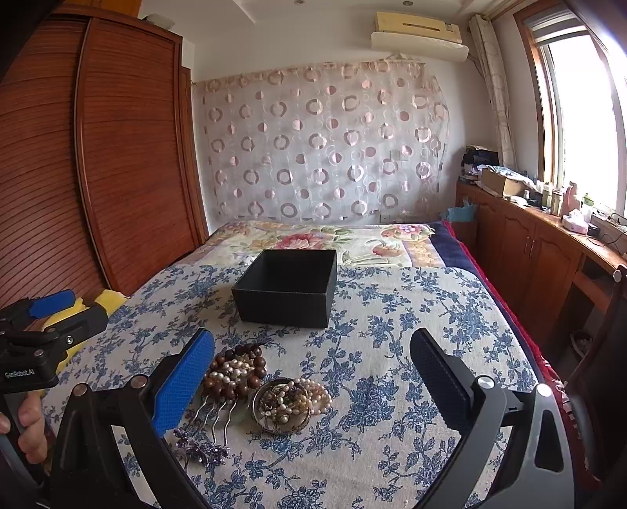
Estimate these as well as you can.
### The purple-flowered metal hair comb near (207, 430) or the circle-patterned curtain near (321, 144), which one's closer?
purple-flowered metal hair comb

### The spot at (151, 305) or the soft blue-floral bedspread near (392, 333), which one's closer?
soft blue-floral bedspread near (392, 333)

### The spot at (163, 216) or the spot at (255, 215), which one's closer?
spot at (163, 216)

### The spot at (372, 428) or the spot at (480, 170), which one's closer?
spot at (372, 428)

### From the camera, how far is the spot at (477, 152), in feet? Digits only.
5.1

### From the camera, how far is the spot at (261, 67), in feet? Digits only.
5.4

